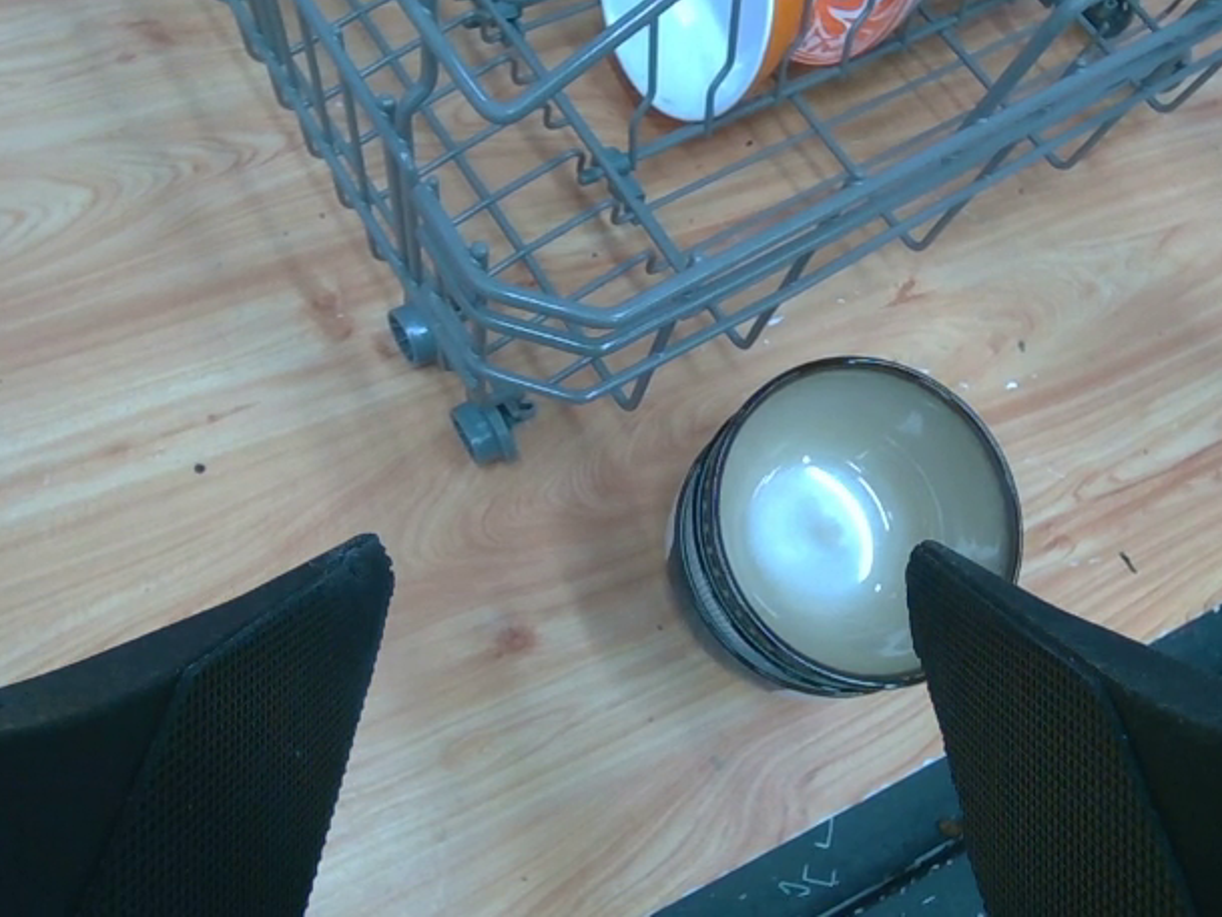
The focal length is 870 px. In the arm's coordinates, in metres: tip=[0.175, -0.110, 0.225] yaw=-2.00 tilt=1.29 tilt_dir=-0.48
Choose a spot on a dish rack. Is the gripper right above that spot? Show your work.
Dish rack: pixel (594, 233)
Going straight down, the gripper lands at: (562, 703)
Error right in the picture: about 0.002 m
Error up in the picture: about 0.221 m
Picture right, in the arm's axes = (cos(yaw), sin(yaw)) = (cos(-2.00), sin(-2.00)) = (-0.416, -0.909)
Picture up, in the arm's axes = (-sin(yaw), cos(yaw)) = (0.909, -0.416)
Move = error right * picture right + error up * picture up = 0.002 * (-0.416, -0.909) + 0.221 * (0.909, -0.416) = (0.200, -0.094) m
New position = tip + move = (0.175, -0.110) + (0.200, -0.094) = (0.375, -0.204) m
Length of the move = sqrt(0.200^2 + (-0.094)^2) = 0.221 m
Lined up (within 0.02 m)? 0.221 >= 0.02, so no
